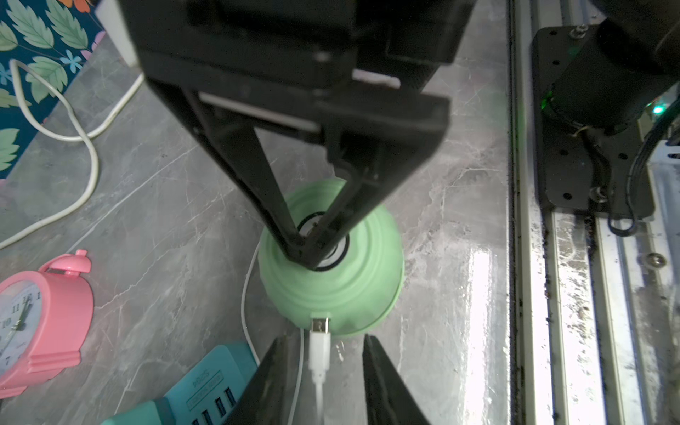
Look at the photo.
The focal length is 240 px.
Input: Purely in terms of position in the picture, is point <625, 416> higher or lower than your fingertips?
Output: lower
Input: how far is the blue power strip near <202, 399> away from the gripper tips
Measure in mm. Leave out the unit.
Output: 158
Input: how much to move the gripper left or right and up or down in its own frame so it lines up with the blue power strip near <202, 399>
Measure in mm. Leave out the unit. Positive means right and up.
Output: [-98, -116]
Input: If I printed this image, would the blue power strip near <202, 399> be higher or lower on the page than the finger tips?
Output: lower
